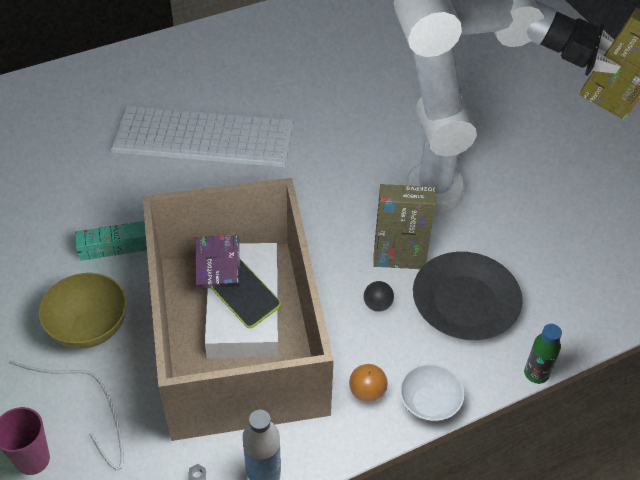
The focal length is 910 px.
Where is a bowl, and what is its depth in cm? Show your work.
Location: (431, 392)
Opposite edges: (400, 393), (463, 393)
Size in the image = 463 - 400 = 63 px
Physical size: about 10.3 cm
Depth = focal length * physical size / size in the image = 910 * 10.3 / 63 = 148.8 cm
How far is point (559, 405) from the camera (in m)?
2.317
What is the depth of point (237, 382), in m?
1.359
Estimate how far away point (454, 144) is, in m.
1.642
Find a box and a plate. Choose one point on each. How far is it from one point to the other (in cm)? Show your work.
Box: at (403, 226), depth: about 159.6 cm
Plate: at (467, 295), depth: about 164.6 cm
Difference in the image plane: about 17.3 cm
Depth difference = 164.6 - 159.6 = 5.0 cm
Straight-line distance = sqrt(difference in the image plane^2 + depth difference^2) = sqrt(17.3^2 + 5.0^2) = 18.0 cm
